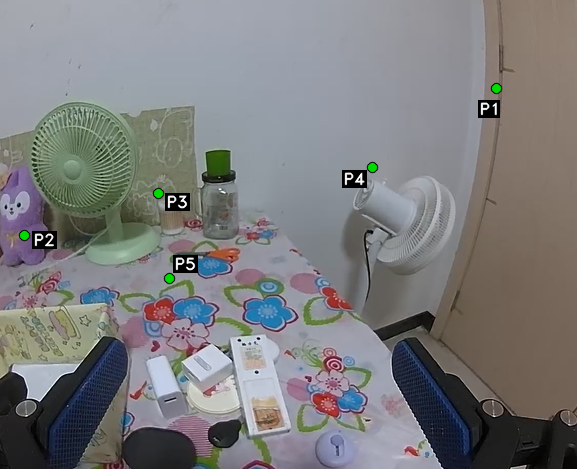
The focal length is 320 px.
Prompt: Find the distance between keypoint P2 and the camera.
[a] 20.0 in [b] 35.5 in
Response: a

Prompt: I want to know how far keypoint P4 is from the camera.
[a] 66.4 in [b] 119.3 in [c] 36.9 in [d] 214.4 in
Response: c

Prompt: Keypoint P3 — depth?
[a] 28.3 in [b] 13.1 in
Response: a

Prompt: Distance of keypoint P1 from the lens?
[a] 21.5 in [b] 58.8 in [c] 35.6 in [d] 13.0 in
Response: c

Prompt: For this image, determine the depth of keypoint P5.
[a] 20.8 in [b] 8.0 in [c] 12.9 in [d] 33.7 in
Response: a

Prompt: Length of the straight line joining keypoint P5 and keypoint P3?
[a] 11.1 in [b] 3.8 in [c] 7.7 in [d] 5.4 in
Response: a

